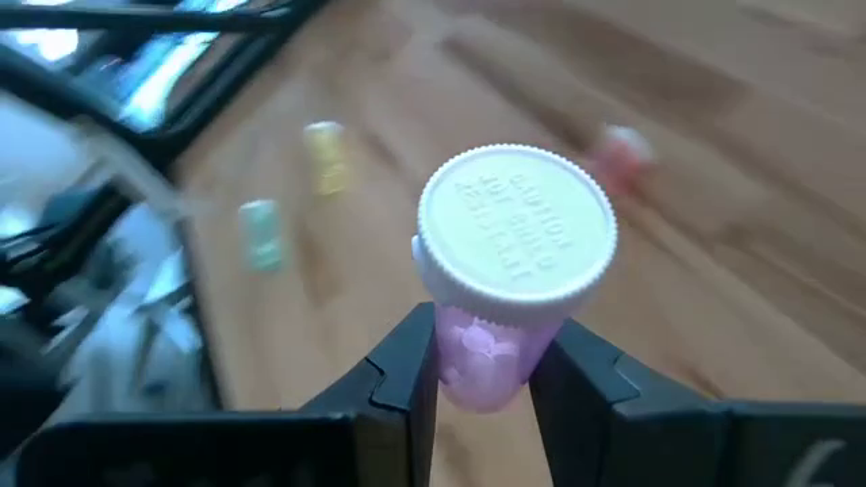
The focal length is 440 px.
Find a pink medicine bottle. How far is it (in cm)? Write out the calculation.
Position in the image: (516, 238)
Endpoints: (418, 215), (563, 318)
Apparent size = sqrt((563 - 418)^2 + (318 - 215)^2) = 178 px
Actual size: about 2.3 cm
Depth = focal length * actual size / apparent size = 440 * 2.3 / 178 = 5.7 cm
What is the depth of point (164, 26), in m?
0.464
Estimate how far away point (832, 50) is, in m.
0.226
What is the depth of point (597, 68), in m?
0.294
